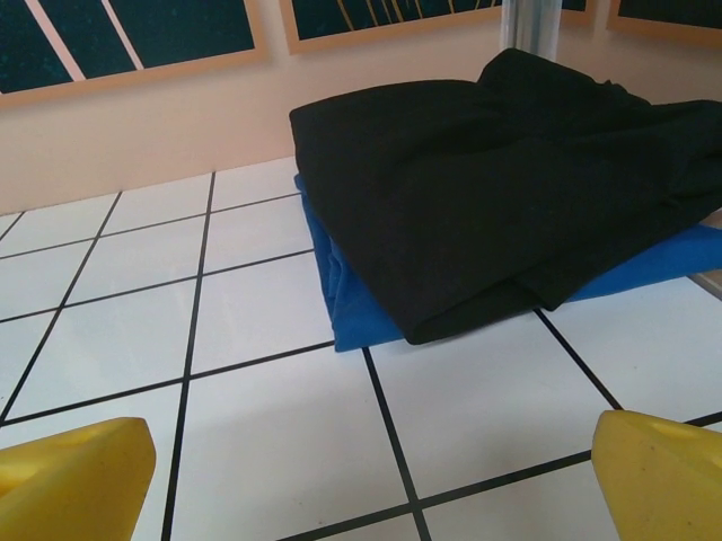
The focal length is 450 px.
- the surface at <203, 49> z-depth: 41.4 centimetres.
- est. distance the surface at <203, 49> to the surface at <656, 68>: 38.1 centimetres.
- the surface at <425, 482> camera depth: 18.2 centimetres.
